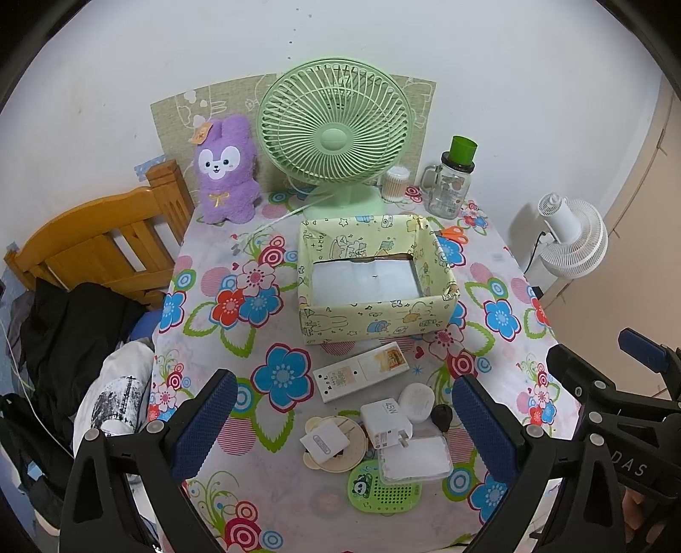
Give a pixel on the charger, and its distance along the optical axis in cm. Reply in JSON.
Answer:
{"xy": [385, 419], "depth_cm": 27.3}

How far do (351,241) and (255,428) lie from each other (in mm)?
305

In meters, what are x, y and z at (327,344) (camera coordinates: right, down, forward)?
(-0.022, 0.067, 0.368)

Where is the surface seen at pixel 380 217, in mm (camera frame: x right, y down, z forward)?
(57, -119, 377)

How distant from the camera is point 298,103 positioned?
0.834 ft

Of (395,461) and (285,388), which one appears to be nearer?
(395,461)

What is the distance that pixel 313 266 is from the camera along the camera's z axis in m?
0.433

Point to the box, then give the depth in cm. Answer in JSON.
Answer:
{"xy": [375, 317], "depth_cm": 30.9}

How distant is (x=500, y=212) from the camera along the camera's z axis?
28.99 inches

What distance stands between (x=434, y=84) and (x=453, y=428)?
643mm

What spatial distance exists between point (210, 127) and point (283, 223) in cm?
25.9

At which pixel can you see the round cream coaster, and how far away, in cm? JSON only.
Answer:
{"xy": [357, 451], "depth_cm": 27.8}

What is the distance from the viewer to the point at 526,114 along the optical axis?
1.422 feet

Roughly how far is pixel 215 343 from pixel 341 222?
0.263 metres

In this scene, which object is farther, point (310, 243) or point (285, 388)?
point (310, 243)

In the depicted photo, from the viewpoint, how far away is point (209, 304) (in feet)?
1.297

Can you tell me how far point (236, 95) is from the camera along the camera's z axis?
36.5 cm

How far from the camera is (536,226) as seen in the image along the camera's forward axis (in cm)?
80.8

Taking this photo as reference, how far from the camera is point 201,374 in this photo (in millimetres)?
328
